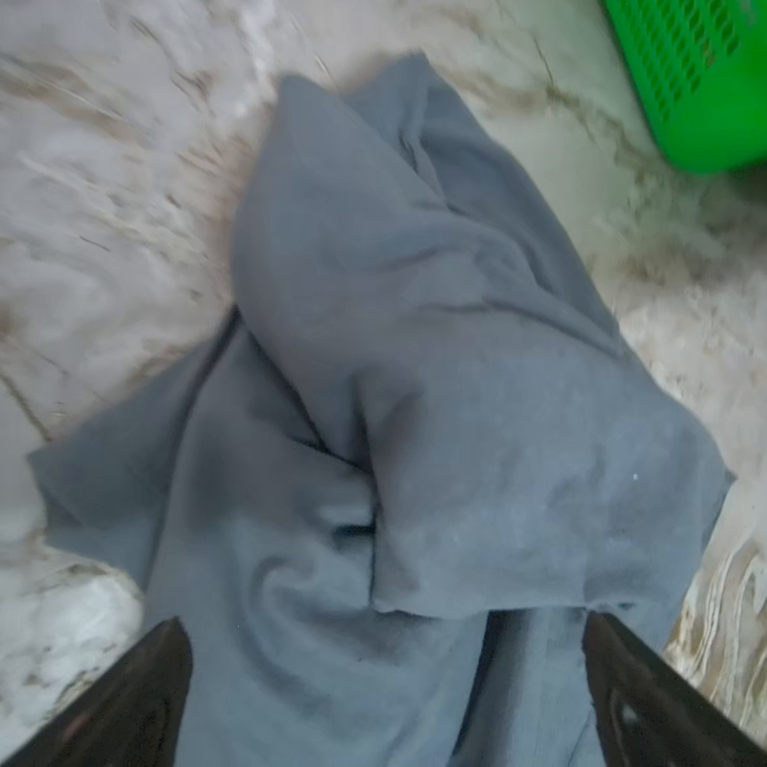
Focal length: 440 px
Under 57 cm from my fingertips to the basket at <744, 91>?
yes
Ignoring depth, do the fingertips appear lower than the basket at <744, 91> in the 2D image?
yes
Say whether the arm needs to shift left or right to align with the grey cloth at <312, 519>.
left
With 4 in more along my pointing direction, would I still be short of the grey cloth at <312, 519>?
no
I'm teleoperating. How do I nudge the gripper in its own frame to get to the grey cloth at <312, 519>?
2.7 cm to the left; 2.7 cm down; 6.8 cm forward
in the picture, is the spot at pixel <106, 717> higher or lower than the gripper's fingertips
lower
